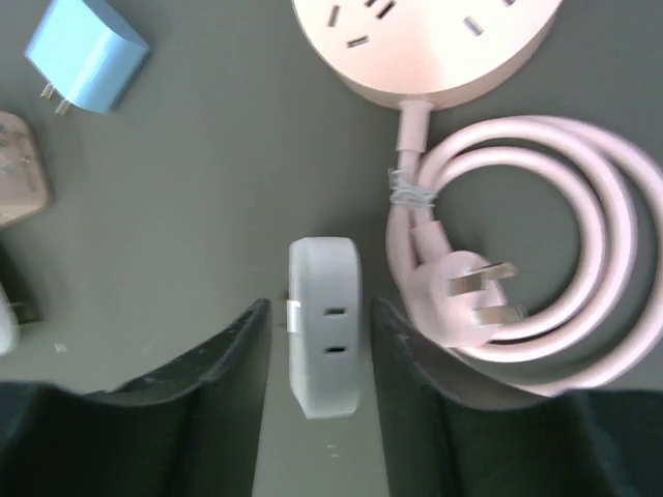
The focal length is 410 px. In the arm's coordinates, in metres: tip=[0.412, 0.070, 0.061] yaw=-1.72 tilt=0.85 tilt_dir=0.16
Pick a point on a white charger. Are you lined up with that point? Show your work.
White charger: at (323, 327)
Going straight down, the gripper lands at: (321, 306)
Error right in the picture: about 0.003 m
Error up in the picture: about -0.006 m
Picture right, in the arm's axes = (cos(yaw), sin(yaw)) = (cos(-1.72), sin(-1.72)) = (-0.149, -0.989)
Picture up, in the arm's axes = (-sin(yaw), cos(yaw)) = (0.989, -0.149)
Move = error right * picture right + error up * picture up = 0.003 * (-0.149, -0.989) + (-0.006) * (0.989, -0.149) = (-0.006, -0.002) m
Goal = tip + move = (0.412, 0.070) + (-0.006, -0.002) = (0.406, 0.068) m
Length of the move = sqrt((-0.006)^2 + (-0.002)^2) = 0.006 m
Lined up (within 0.02 m)? 0.006 < 0.02, so yes
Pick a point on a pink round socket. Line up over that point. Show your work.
Pink round socket: at (426, 40)
Going straight down, the gripper lands at: (321, 306)
Error right in the picture: about 0.034 m
Error up in the picture: about 0.096 m
Picture right, in the arm's axes = (cos(yaw), sin(yaw)) = (cos(-1.72), sin(-1.72)) = (-0.149, -0.989)
Picture up, in the arm's axes = (-sin(yaw), cos(yaw)) = (0.989, -0.149)
Move = error right * picture right + error up * picture up = 0.034 * (-0.149, -0.989) + 0.096 * (0.989, -0.149) = (0.090, -0.048) m
Goal = tip + move = (0.412, 0.070) + (0.090, -0.048) = (0.502, 0.022) m
Length of the move = sqrt(0.090^2 + (-0.048)^2) = 0.102 m
Lined up before moving (within 0.02 m)? 0.102 >= 0.02, so no
